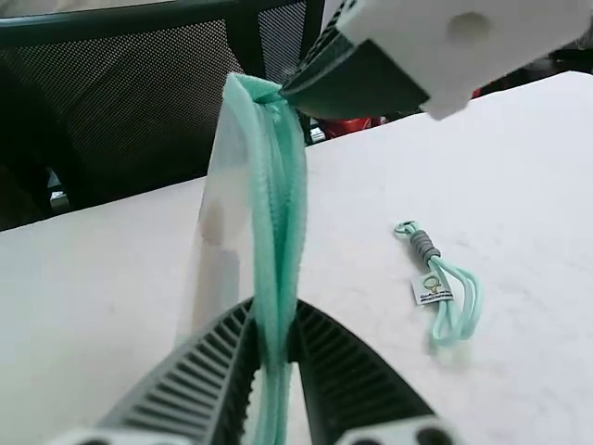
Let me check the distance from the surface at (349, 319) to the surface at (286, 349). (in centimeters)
17.5 centimeters
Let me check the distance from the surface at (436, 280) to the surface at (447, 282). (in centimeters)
0.7 centimeters
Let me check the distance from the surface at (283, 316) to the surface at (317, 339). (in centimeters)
1.3 centimeters
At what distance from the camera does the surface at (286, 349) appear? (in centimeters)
11.7 centimeters
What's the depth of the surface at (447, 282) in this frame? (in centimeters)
29.5 centimeters
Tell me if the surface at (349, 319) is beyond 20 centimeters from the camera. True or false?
True
